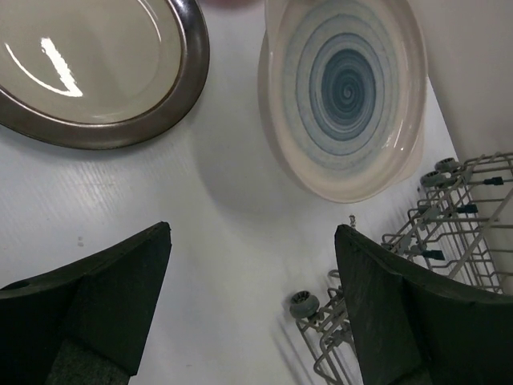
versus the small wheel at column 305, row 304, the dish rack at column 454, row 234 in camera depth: farther
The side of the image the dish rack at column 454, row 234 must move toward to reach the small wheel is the left.
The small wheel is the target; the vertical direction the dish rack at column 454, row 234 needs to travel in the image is down.
